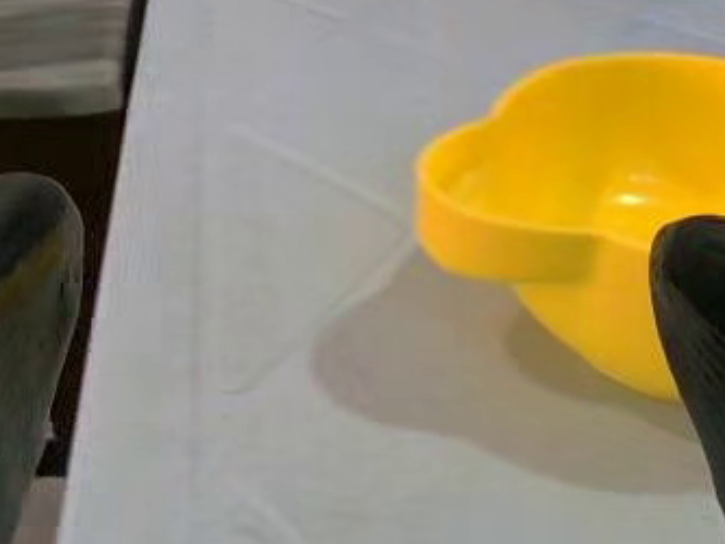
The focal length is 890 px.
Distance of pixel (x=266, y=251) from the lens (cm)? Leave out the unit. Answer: 26.8
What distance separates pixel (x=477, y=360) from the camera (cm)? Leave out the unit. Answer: 23.4
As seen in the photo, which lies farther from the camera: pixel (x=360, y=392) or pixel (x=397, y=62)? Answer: pixel (x=397, y=62)
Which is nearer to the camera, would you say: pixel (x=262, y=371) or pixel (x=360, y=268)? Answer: pixel (x=262, y=371)
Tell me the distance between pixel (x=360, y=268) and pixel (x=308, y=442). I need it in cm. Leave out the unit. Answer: 6.7
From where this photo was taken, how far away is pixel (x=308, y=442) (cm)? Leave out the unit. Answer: 21.0
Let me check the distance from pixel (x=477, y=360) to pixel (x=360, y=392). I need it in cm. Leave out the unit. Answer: 3.3
